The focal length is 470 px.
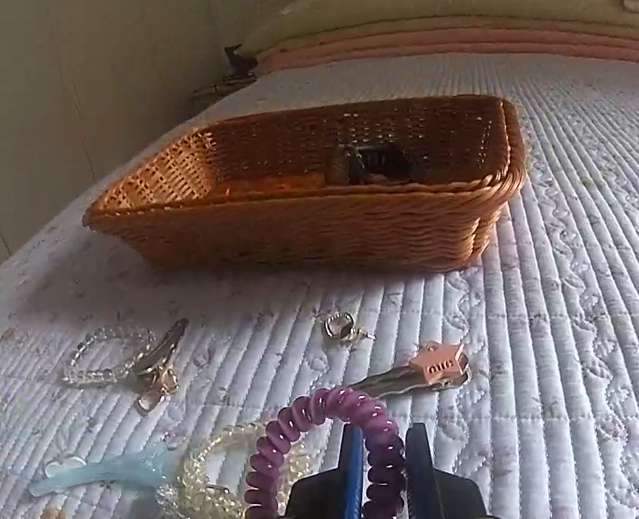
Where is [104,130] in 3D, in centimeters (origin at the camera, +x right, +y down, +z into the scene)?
(-73.1, -45.0, 141.8)

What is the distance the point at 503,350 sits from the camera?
0.198 meters

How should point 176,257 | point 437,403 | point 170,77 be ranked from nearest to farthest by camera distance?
point 437,403, point 176,257, point 170,77

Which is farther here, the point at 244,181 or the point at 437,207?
the point at 244,181

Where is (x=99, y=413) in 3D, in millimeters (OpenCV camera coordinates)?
(-120, 76, 219)

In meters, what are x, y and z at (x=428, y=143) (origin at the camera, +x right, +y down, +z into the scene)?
(0.084, -0.094, 0.357)

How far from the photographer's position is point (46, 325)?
31.0 cm

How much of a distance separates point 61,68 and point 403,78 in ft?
3.561

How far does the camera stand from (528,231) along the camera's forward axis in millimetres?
274

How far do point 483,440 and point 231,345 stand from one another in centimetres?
13.9

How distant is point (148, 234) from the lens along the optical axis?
291 millimetres

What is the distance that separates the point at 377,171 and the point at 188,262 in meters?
0.143

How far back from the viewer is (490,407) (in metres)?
0.172

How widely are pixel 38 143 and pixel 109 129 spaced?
306mm

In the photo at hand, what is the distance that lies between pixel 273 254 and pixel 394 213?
0.093 metres

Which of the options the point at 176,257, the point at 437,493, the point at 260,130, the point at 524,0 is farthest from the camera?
the point at 524,0

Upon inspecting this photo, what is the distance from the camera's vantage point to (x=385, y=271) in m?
0.268

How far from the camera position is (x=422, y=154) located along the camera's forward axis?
1.183 ft

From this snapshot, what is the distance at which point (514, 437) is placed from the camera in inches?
6.18

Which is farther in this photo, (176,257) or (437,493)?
(176,257)

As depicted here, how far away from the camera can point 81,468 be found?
0.189 m

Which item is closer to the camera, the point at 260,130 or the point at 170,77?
the point at 260,130

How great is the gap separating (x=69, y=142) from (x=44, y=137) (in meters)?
0.104
